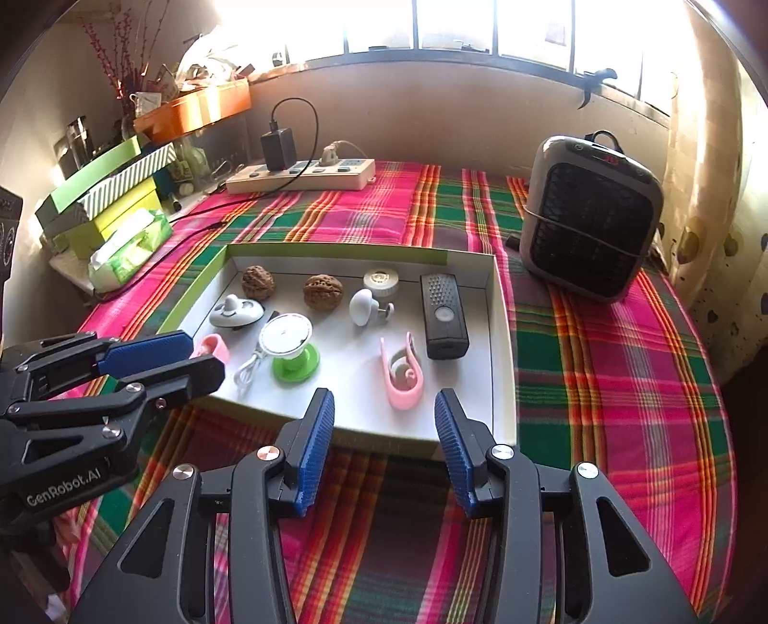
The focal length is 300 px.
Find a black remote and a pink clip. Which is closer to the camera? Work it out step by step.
Black remote: at (444, 315), depth ≈ 18.9 cm
Pink clip: at (412, 378), depth ≈ 16.8 cm
Compare the depths: 16.8 < 18.9
Closer to the camera: pink clip
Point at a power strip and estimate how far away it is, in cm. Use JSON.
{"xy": [350, 174], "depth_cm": 37.2}
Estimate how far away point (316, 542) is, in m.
0.122
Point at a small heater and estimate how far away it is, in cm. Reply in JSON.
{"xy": [593, 211], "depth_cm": 17.0}
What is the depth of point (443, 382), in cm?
18.2
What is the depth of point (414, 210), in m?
0.339
